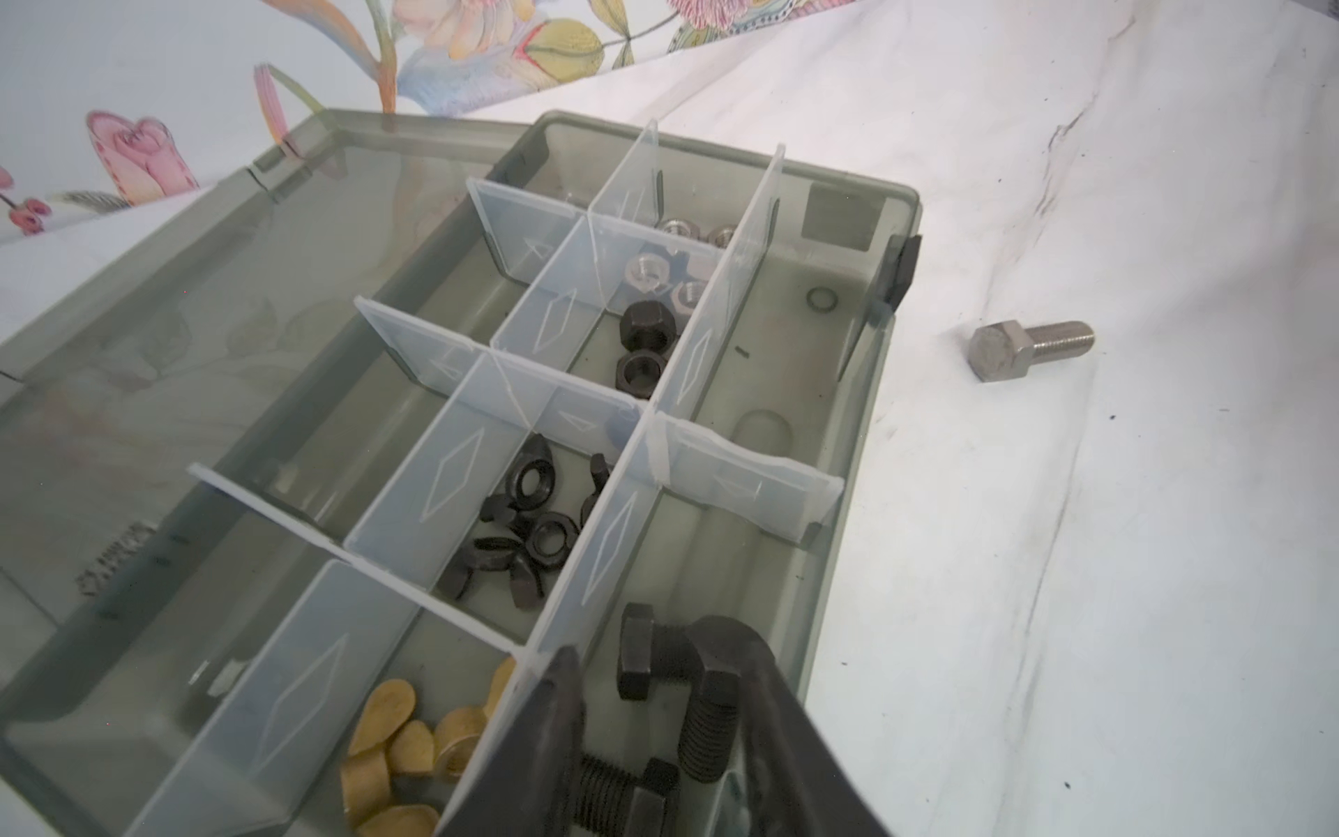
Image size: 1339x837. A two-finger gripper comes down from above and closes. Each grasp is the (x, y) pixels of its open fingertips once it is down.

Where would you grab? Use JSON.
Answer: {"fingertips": [[932, 312], [1059, 418]]}

